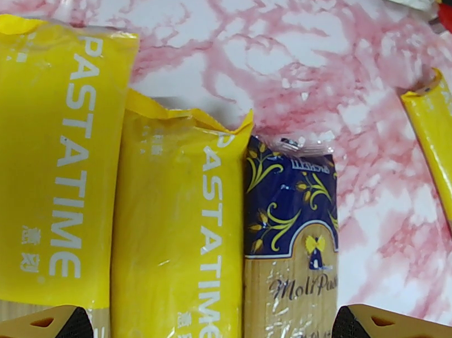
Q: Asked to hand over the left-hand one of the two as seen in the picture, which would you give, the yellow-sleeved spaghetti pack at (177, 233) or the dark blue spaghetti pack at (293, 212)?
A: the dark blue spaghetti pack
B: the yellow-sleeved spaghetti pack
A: B
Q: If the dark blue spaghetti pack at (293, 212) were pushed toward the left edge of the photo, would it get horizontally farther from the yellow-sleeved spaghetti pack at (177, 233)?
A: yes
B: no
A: B
